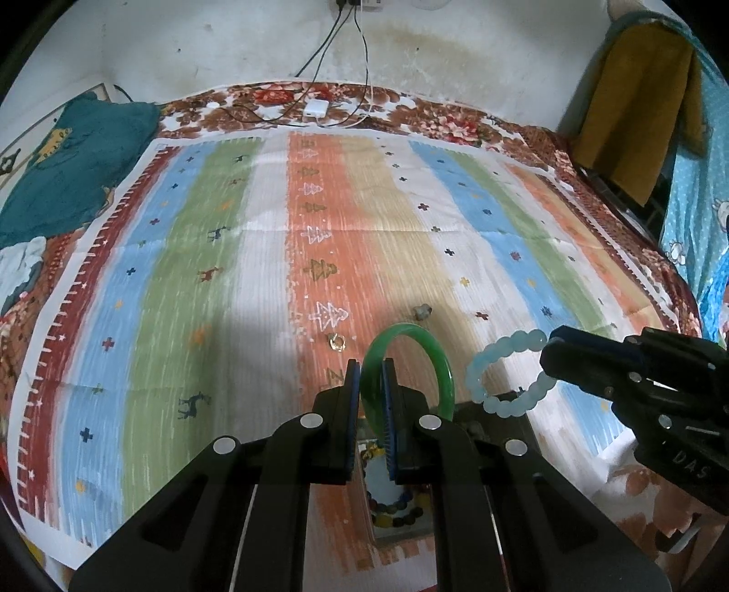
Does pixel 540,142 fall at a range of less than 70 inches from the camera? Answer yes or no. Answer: yes
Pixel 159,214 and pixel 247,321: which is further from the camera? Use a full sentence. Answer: Between pixel 159,214 and pixel 247,321, the object deeper in the scene is pixel 159,214.
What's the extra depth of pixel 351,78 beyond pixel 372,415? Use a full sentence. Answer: The extra depth of pixel 351,78 over pixel 372,415 is 26.2 inches.
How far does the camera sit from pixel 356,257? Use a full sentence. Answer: The z-distance from the camera to pixel 356,257 is 14.4 inches.
